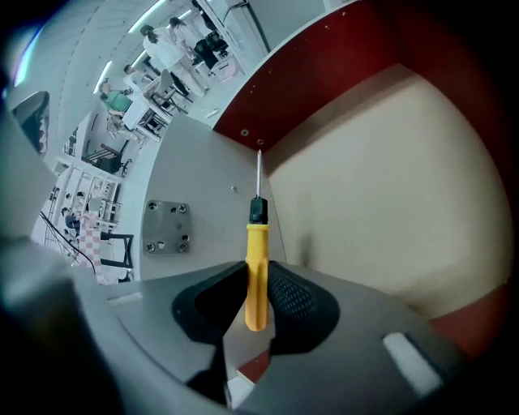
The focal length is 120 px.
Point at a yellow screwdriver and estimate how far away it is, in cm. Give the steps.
Position in the image: (256, 263)
Endpoints: (247, 241), (268, 241)
Apparent span = 268 - 247 = 21 px
Actual span ~ 1.8 cm
Distance from the camera = focal length * actual span / apparent span = 120 * 1.8 / 21 = 10.3 cm
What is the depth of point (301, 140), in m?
0.162
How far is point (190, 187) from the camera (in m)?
0.121
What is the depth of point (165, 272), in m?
0.080
